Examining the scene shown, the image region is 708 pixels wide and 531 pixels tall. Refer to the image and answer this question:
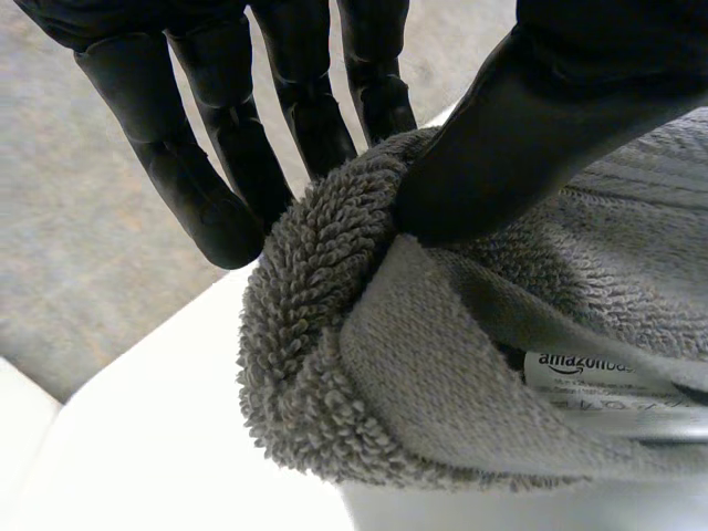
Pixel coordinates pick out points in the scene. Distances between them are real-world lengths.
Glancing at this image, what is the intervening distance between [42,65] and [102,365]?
42.3 centimetres

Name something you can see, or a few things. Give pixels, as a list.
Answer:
- white label (581, 368)

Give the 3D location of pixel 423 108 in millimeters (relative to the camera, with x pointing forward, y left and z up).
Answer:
(746, -117, 276)

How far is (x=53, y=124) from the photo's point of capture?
0.57m

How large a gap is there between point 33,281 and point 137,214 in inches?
6.64

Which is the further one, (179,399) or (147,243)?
(147,243)

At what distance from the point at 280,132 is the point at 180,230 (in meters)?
0.21

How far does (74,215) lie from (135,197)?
8.3cm

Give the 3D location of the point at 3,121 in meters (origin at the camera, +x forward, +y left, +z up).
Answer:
(0.551, 0.449, 0.190)

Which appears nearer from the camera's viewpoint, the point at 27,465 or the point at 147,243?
the point at 27,465

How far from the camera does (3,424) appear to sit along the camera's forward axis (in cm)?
52.7

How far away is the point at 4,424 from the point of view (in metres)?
0.53

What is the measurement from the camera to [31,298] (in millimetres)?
610

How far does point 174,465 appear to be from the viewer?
34.5cm

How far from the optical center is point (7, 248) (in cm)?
58.6

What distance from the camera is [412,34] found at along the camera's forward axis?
0.71 metres

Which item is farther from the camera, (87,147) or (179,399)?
(87,147)

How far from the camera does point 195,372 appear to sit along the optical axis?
46.2 cm
